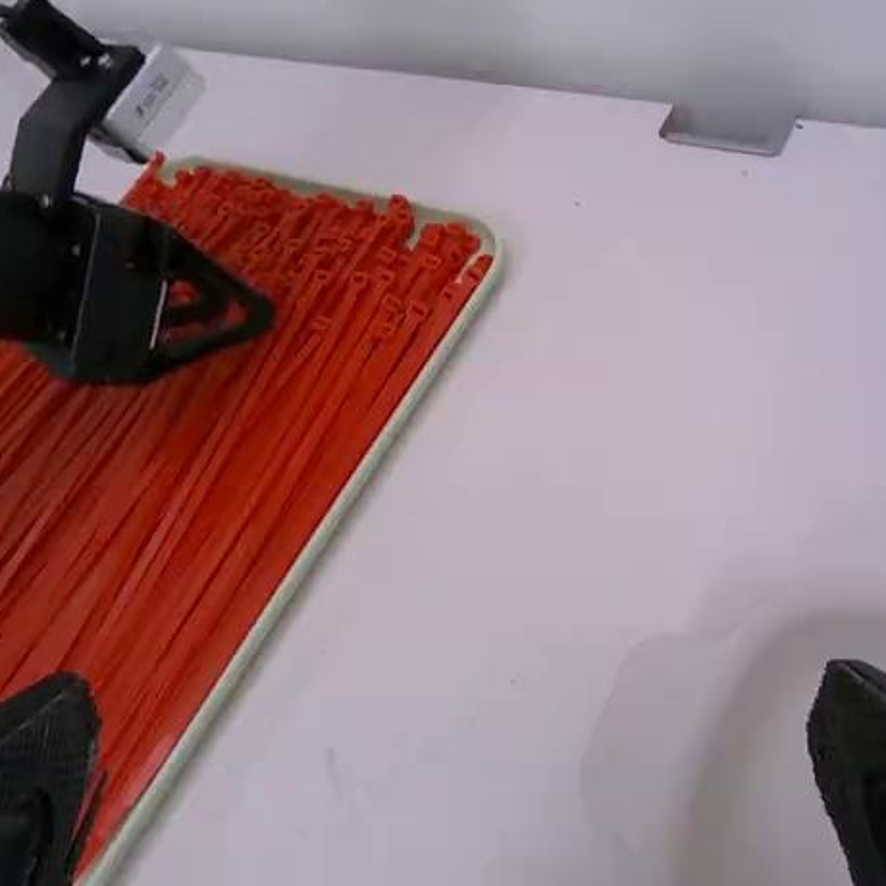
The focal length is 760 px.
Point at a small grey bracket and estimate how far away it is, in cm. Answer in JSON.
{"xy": [725, 130], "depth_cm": 40.5}
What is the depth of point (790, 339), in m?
0.32
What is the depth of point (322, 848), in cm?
25.9
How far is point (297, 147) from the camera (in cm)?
48.3
